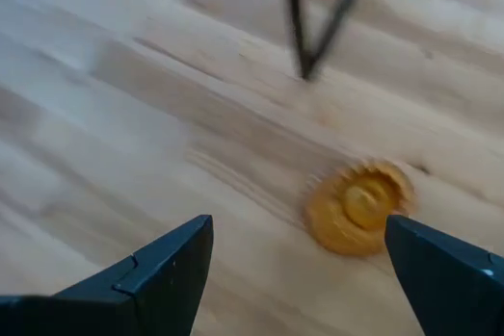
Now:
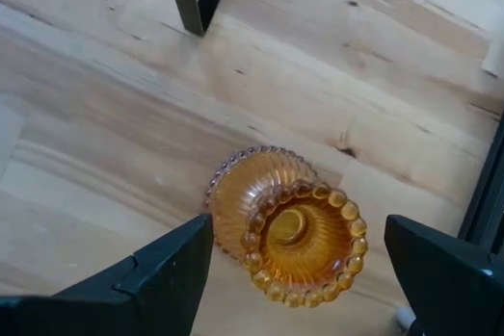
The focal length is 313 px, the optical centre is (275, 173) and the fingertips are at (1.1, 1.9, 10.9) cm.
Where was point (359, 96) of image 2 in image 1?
[435, 126]
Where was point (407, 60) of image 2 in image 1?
[480, 97]
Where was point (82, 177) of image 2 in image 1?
[223, 175]
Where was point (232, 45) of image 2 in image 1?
[332, 87]
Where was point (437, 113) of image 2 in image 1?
out of view
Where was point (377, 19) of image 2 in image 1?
[449, 68]
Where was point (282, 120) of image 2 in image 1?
[368, 142]
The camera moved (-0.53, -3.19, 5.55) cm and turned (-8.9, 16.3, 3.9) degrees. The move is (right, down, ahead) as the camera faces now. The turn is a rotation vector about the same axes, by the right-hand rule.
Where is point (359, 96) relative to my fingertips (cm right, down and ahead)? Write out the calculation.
Same point in image 1: (435, 126)
Lens distortion: small
Without the rotation = (435, 126) rotated by (8.9, -16.3, -3.9) degrees = (333, 74)
Parallax in x = 333 - 359 = -26 px
Pixels from centre = 333 - 275 = 58 px
Depth = (focal length · move right - pixels from centre · move ahead) / parallax = (313 · (-0.53) - 58 · 5.55) / (-26) = (-165.89 - 321.9) / (-26) = -487.79 / (-26) = 18.8 cm
Right of the camera = (x - centre x) · depth / focal length = (359 - 275) · 18.8 / 313 = 5.0 cm
Down from the camera = (y - centre y) · depth / focal length = (96 - 173) · 18.8 / 313 = -4.6 cm
From the fingertips = (right, down, depth) - fingertips = (5.0, -4.6, 18.8) - (1.1, 1.9, 10.9) = (3.9, -6.5, 7.9) cm
If I closed now, would that point be between the fingertips? no
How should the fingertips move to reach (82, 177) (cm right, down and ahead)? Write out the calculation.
Same point in image 1: (223, 175)
Lens distortion: small
Without the rotation = (223, 175) rotated by (8.9, -16.3, -3.9) degrees = (121, 131)
Parallax in y = 131 - 177 = -46 px
Pixels from centre = 131 - 173 = -42 px
Depth = (focal length · move down - pixels from centre · move ahead) / parallax = (313 · (-3.19) - (-42) · 5.55) / (-46) = (-998.47 - (-233.1)) / (-46) = -765.37 / (-46) = 16.6 cm
Right of the camera ≈ -10.4 cm
Down from the camera ≈ 0.2 cm
From the fingertips = (right, down, depth) - fingertips = (-10.4, 0.2, 16.6) - (1.1, 1.9, 10.9) = (-11.5, -1.7, 5.7) cm
If I closed now, would that point be between the fingertips? no
